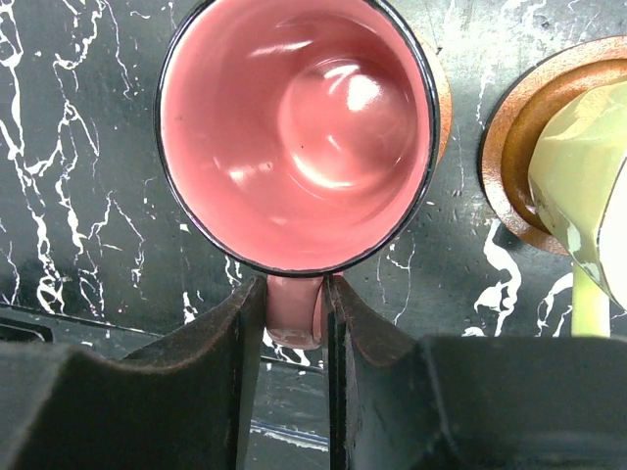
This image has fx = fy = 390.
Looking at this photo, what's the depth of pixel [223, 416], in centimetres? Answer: 7.1 centimetres
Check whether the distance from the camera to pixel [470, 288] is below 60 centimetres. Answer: yes
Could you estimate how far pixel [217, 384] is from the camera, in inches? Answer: 2.6 inches
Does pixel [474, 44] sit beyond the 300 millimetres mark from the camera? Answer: no
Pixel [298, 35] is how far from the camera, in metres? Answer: 0.135 metres
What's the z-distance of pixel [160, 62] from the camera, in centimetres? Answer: 24.1 centimetres
